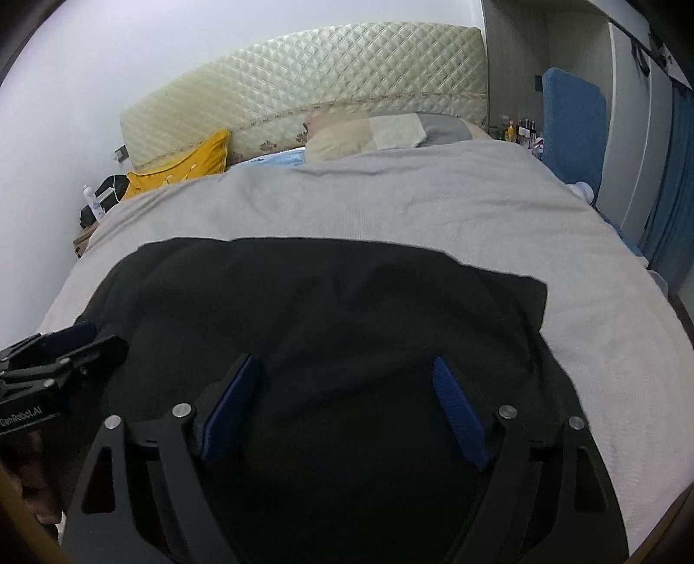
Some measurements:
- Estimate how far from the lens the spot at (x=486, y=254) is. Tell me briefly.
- Approximately 357mm.
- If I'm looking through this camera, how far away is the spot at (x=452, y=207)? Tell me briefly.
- The camera is 458mm from the spot at (x=452, y=207).
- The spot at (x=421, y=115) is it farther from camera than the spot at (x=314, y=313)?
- yes
